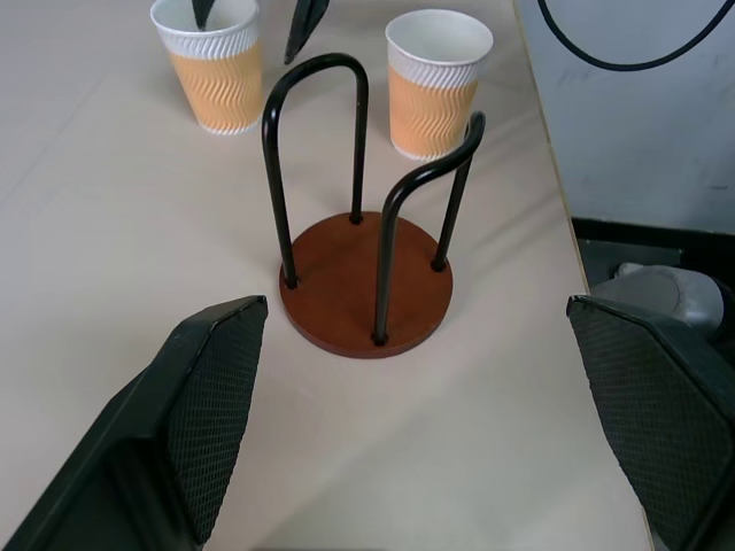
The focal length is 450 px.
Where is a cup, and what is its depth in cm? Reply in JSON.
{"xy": [438, 46], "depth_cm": 32.6}
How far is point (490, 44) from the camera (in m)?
0.293
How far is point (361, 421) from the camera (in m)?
0.235
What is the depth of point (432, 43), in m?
0.324
